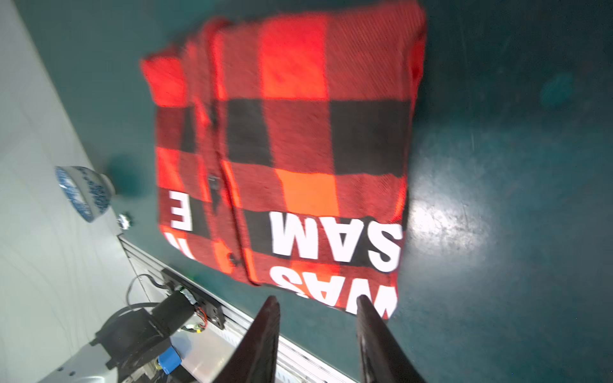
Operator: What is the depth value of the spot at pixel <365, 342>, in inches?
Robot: 2.9
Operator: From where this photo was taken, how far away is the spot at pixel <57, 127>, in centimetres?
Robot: 47.1
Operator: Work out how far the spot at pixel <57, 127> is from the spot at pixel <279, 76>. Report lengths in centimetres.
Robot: 64.6
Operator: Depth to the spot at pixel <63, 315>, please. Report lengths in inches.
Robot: 21.3
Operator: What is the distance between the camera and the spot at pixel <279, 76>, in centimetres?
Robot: 12.1
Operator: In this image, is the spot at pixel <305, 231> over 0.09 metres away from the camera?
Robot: Yes
